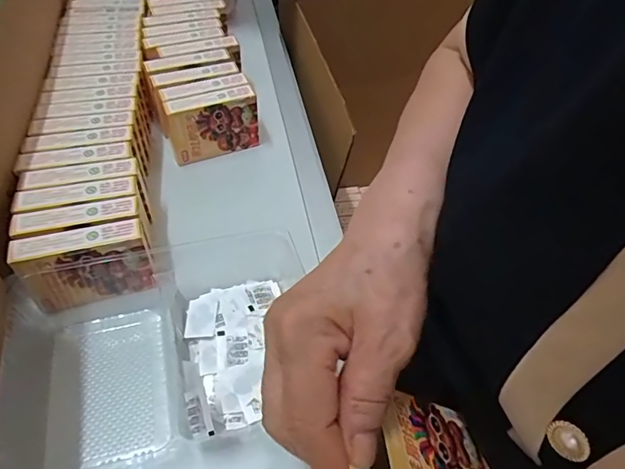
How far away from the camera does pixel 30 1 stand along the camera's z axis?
0.47 m

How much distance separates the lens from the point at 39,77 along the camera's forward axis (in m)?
0.45

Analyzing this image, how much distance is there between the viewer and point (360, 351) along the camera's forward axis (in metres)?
0.21

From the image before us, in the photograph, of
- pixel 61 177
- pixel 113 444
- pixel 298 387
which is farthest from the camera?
pixel 61 177

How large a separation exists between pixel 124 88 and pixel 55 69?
3.00 inches

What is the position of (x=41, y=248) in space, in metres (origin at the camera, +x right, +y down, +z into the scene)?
(-0.193, 0.010, 0.339)

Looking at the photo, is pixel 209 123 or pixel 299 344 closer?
pixel 299 344

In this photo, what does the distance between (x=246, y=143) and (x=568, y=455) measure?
411 millimetres

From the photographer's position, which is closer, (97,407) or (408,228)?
(408,228)

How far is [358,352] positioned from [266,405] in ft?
0.18

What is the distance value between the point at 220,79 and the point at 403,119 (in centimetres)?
22.2

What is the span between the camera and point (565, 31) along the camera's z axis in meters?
0.22

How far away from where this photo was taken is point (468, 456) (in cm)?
26.8

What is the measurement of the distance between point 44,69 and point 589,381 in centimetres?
52.3

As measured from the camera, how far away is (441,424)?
0.877ft

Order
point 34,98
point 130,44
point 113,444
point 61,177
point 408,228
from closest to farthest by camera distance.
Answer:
point 408,228
point 113,444
point 61,177
point 34,98
point 130,44

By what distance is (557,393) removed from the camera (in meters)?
0.20

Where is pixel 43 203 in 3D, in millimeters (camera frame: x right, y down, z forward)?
(-207, -24, 367)

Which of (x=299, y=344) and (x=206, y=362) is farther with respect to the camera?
(x=206, y=362)

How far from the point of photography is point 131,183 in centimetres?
38.9

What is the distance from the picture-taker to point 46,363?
1.170ft

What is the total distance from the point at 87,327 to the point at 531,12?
360mm

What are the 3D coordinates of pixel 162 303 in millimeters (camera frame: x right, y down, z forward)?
(-121, 56, 385)
